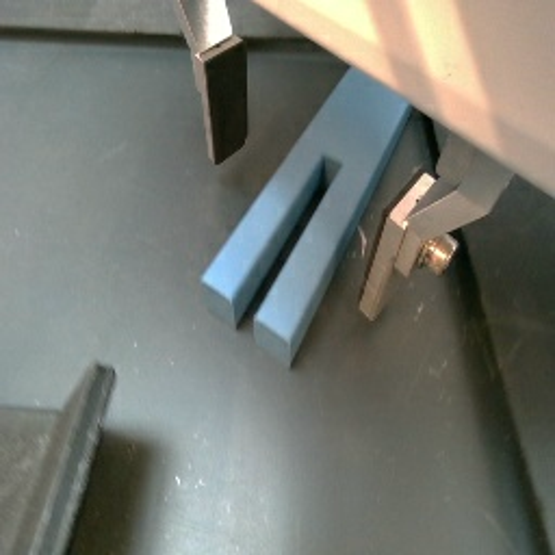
- Now determine: the surface at (311, 233) or the surface at (280, 55), which is farther from the camera?
- It would be the surface at (280, 55).
- what's the real distance the surface at (549, 324) to the surface at (311, 233)
Answer in millimeters.
- Around 83 millimetres.
- What depth does the camera see the surface at (376, 126) at in millimeters?
- 172 millimetres.
- I'm trying to tell which is farther from the camera, the surface at (148, 480) or the surface at (155, 66).
- The more distant is the surface at (155, 66).
- Range to the surface at (549, 324) in millimeters?
- Depth: 108 millimetres.
- From the camera, how far is the surface at (209, 441) in millimeters?
- 116 millimetres or so.
- The surface at (209, 441) and the surface at (148, 480): distance in millimeters?
- It comes to 21 millimetres.
